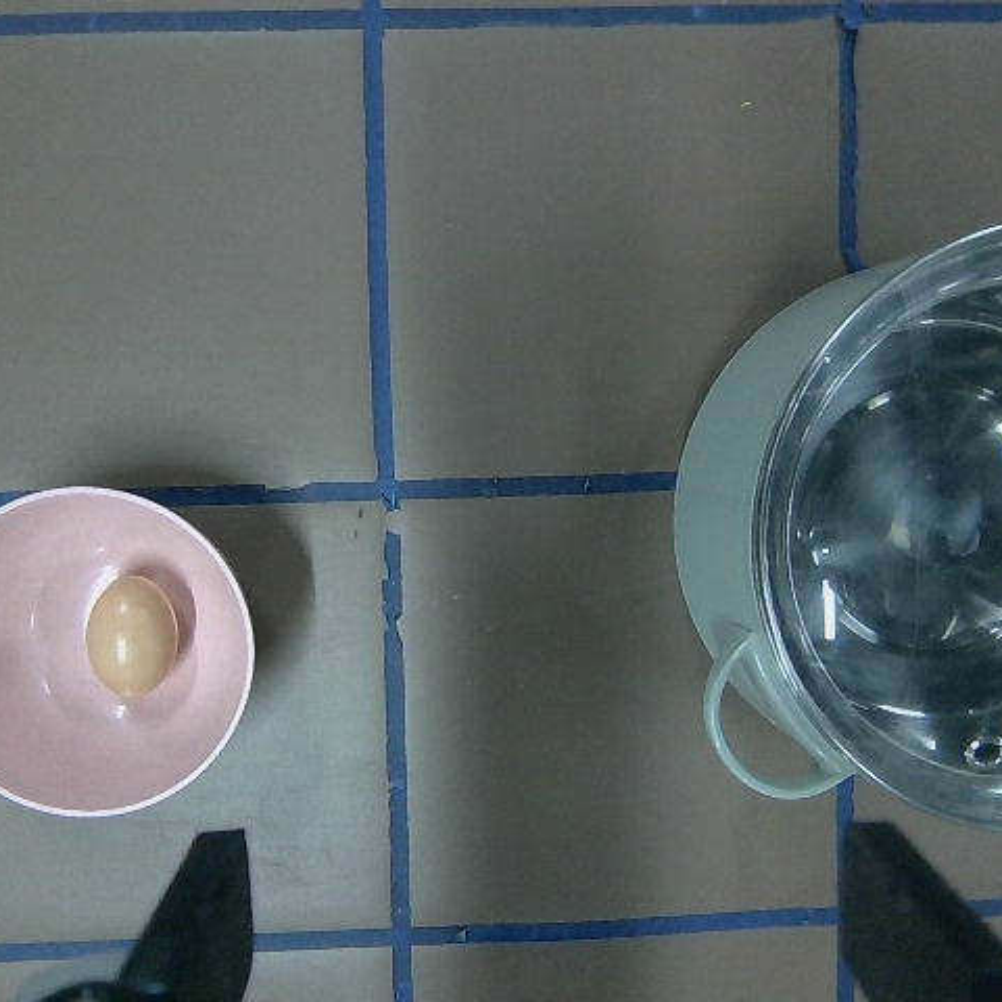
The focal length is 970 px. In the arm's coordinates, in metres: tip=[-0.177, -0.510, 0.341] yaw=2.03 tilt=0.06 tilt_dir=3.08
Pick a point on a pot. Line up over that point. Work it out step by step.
Pot: pixel (729, 481)
Where the gripper would land: (467, 579)
Gap right in the image ≈ 0.109 m
Gap up in the image ≈ 0.053 m
Image right, in the arm's axes = (cos(yaw), sin(yaw)) = (cos(2.03), sin(2.03)) = (-0.443, 0.896)
Image up, in the arm's axes = (-sin(yaw), cos(yaw)) = (-0.896, -0.443)
Move = gap right * image right + gap up * image up = 0.109 * (-0.443, 0.896) + 0.053 * (-0.896, -0.443) = (-0.096, 0.074) m
New position = tip + move = (-0.177, -0.510) + (-0.096, 0.074) = (-0.273, -0.436) m
Distance to move = sqrt((-0.096)^2 + 0.074^2) = 0.121 m
Lined up before the move (within 0.02 m)? 0.121 >= 0.02, so no
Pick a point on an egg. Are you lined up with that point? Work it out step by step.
Egg: pixel (130, 635)
Where the gripper would land: (467, 579)
Gap right in the image ≈ -0.163 m
Gap up in the image ≈ -0.020 m
Image right, in the arm's axes = (cos(yaw), sin(yaw)) = (cos(2.03), sin(2.03)) = (-0.443, 0.896)
Image up, in the arm's axes = (-sin(yaw), cos(yaw)) = (-0.896, -0.443)
Move = gap right * image right + gap up * image up = -0.163 * (-0.443, 0.896) + (-0.020) * (-0.896, -0.443) = (0.090, -0.137) m
New position = tip + move = (-0.177, -0.510) + (0.090, -0.137) = (-0.087, -0.647) m
Distance to move = sqrt(0.090^2 + (-0.137)^2) = 0.164 m
Lined up (within 0.02 m)? 0.164 >= 0.02, so no
